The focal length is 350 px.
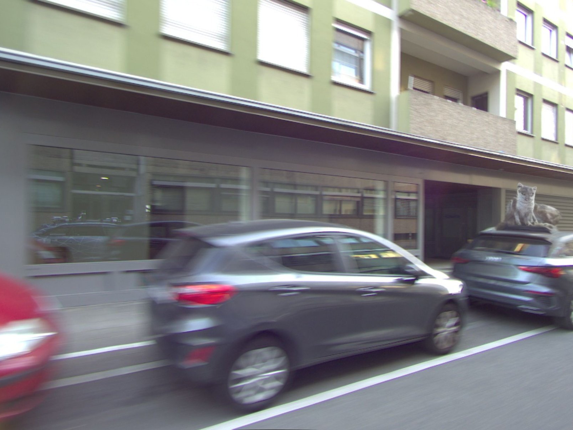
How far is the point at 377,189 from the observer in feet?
29.6

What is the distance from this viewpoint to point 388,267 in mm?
3873

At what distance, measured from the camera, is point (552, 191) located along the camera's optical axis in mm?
13768

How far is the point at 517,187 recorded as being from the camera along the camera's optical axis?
12.4m

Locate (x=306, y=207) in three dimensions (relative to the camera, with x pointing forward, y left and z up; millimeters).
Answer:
(14010, -792, 282)

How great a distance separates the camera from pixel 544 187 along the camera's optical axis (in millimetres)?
13493

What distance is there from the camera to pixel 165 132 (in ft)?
19.6

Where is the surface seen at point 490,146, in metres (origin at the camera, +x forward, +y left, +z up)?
(10.76, -6.11, 1.96)

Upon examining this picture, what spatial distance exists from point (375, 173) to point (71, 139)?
641cm

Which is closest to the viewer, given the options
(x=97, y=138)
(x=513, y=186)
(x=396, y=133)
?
(x=97, y=138)

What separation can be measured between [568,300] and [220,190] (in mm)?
9666

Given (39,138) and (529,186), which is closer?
(39,138)

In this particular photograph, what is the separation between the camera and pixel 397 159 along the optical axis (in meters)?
9.13

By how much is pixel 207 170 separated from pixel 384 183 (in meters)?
5.97

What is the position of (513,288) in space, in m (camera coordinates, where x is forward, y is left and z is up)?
(5.36, -3.38, -1.07)

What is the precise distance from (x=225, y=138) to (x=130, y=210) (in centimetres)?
550

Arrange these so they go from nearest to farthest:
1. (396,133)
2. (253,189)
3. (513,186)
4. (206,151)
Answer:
(206,151)
(253,189)
(396,133)
(513,186)

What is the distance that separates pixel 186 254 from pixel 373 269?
185 cm

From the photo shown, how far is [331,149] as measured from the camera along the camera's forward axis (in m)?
7.98

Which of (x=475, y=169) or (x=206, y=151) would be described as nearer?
(x=206, y=151)

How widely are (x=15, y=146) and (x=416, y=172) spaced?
8.66 metres

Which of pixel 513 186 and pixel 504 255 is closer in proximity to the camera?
pixel 504 255

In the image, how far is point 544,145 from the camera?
44.5 ft
